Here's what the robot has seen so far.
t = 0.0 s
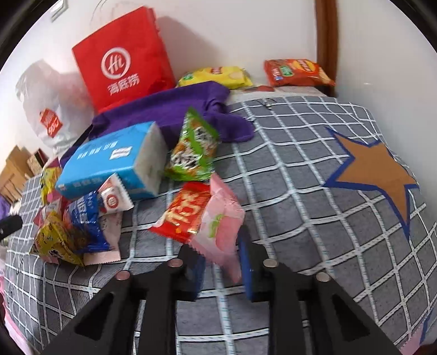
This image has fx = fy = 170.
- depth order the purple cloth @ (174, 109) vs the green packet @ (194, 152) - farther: purple cloth
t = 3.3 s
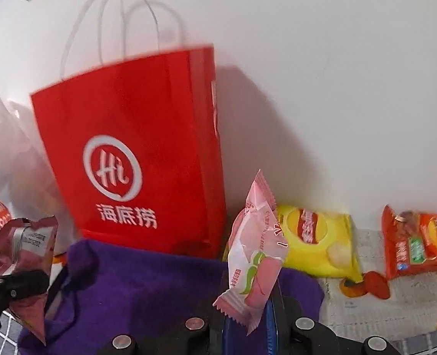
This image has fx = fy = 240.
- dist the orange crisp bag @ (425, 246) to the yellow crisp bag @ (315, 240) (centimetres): 19.0
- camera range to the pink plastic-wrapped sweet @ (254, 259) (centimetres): 9.2
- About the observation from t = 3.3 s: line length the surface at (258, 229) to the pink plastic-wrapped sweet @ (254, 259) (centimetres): 1.3
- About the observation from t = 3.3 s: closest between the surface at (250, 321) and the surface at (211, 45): surface at (250, 321)
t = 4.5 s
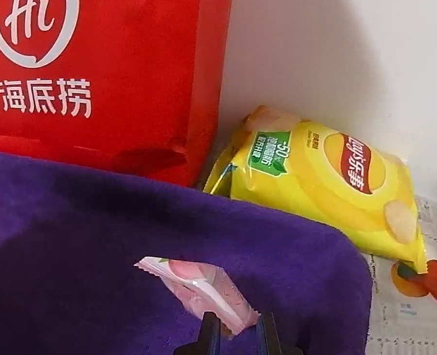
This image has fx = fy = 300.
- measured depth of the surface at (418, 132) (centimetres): 25.3
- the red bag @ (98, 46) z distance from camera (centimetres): 14.8
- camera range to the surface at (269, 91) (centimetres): 26.6
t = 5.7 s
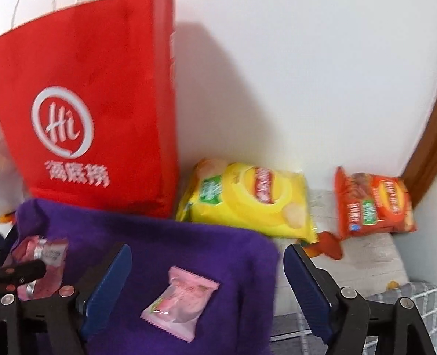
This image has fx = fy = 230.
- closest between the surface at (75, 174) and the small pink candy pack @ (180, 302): small pink candy pack @ (180, 302)
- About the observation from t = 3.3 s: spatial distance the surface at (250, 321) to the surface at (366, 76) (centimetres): 31.1
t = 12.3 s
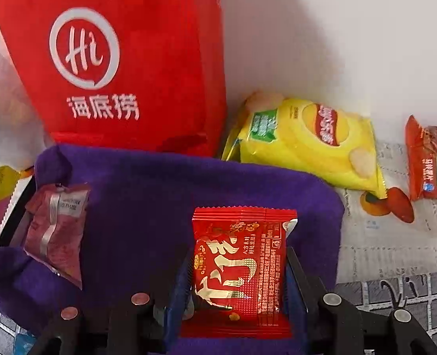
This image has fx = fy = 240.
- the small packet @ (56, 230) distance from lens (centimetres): 17.8
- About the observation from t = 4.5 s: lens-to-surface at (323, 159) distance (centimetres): 21.9
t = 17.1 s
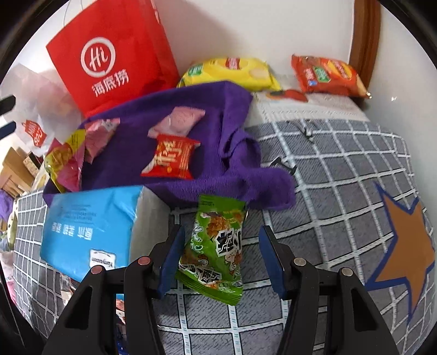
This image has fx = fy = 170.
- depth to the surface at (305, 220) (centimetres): 13.8
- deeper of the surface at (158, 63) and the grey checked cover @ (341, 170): surface at (158, 63)
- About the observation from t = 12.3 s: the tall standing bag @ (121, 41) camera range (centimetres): 15.9
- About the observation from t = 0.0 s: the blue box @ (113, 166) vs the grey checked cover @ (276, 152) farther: grey checked cover
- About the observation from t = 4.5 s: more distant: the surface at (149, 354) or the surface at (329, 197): surface at (329, 197)
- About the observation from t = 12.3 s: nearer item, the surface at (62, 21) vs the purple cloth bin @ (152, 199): surface at (62, 21)
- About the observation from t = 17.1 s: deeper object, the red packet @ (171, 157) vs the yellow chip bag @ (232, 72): yellow chip bag
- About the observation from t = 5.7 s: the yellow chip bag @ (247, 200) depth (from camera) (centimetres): 28.8
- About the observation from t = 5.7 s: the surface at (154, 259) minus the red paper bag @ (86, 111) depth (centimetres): 6.5
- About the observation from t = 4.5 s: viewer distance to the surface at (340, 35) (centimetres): 22.0
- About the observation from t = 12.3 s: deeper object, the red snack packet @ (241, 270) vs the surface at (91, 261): surface at (91, 261)
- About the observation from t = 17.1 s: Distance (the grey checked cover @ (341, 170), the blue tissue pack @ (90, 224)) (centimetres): 25.4
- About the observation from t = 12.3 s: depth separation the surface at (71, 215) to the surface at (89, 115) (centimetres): 3.8
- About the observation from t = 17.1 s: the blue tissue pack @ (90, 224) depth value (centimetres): 9.9
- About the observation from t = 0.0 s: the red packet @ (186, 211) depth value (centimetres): 14.3
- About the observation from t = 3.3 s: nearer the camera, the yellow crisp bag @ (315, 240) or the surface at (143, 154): surface at (143, 154)
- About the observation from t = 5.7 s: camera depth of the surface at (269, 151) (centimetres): 34.5
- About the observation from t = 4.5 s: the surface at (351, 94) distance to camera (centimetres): 25.1
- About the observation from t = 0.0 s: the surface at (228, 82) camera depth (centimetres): 37.1
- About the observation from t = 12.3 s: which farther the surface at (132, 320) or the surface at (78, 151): surface at (78, 151)
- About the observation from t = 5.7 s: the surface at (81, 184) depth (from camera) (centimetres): 23.7
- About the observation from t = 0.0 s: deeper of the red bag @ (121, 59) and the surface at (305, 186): red bag @ (121, 59)
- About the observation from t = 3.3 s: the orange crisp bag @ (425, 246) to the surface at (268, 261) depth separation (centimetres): 15.4
